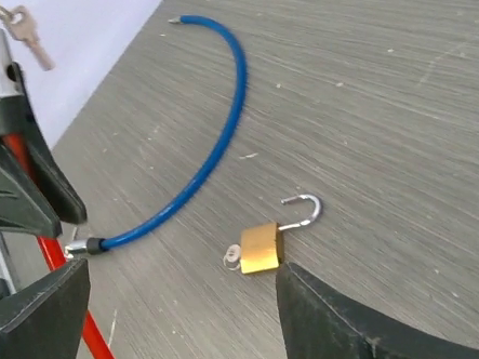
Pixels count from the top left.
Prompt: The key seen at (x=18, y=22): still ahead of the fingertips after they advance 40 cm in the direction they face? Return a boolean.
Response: false

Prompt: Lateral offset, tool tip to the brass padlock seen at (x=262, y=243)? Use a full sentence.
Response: Lining my fingers up with the brass padlock seen at (x=262, y=243) takes a sideways move of 7.4 cm to the right.

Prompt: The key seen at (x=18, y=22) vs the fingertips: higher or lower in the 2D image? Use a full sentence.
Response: In the 2D image, the key seen at (x=18, y=22) appears higher than the fingertips.

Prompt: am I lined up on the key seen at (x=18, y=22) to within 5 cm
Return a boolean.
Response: false

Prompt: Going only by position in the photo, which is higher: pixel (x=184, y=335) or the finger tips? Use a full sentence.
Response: The finger tips are higher in the photo.

